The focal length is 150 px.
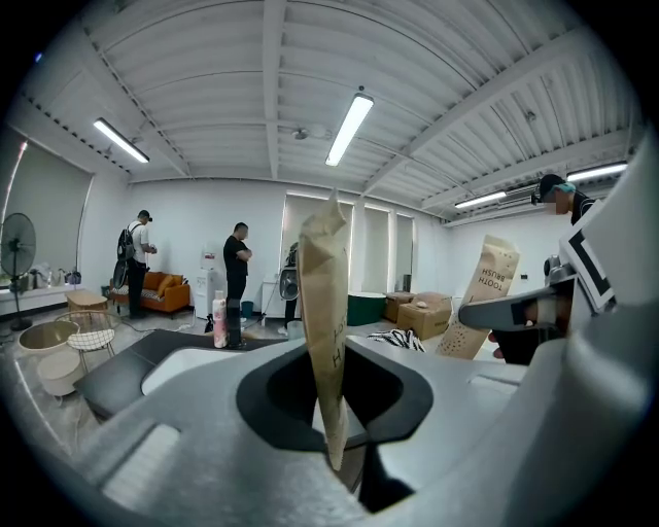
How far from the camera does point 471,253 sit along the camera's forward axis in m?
3.602

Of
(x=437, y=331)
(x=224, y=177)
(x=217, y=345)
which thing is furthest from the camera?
(x=224, y=177)

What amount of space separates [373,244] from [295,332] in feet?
11.388

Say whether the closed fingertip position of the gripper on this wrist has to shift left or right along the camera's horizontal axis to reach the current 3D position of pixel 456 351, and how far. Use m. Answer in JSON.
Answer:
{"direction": "right", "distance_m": 0.140}

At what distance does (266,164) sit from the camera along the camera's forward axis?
261.2 cm

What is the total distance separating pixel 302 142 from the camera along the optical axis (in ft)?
6.757

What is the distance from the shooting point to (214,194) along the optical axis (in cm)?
265.6

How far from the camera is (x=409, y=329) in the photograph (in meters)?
1.216

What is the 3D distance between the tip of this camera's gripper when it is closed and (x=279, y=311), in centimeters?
267.1

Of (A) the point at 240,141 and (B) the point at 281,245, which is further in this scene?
(B) the point at 281,245

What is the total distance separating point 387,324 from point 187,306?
13.063 ft

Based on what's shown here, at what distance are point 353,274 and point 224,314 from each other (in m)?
3.193

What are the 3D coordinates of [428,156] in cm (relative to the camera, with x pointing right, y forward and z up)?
(166.9, 203.3, 173.9)

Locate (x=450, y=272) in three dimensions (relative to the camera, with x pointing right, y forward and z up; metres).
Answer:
(3.879, 4.203, -0.349)

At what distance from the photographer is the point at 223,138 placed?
1771 millimetres

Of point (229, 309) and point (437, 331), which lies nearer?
point (229, 309)

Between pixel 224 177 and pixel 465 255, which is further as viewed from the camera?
pixel 465 255

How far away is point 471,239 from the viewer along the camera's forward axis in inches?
142.13

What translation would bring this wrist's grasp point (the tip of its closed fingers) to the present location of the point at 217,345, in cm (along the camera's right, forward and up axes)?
(-42.9, 36.6, -26.7)

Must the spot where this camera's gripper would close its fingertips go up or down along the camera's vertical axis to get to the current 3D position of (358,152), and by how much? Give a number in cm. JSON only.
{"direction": "up", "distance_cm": 185.4}

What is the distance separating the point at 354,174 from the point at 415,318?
2934mm

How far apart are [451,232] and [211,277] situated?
647.2 centimetres

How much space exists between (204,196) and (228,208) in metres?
0.628

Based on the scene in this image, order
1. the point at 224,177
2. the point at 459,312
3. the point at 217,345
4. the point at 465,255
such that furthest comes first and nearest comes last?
the point at 465,255, the point at 224,177, the point at 217,345, the point at 459,312

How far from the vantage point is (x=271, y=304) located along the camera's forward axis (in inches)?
97.83

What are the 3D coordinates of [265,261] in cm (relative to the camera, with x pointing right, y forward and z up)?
(-126.1, 297.4, -1.3)

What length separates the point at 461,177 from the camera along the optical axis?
2307mm
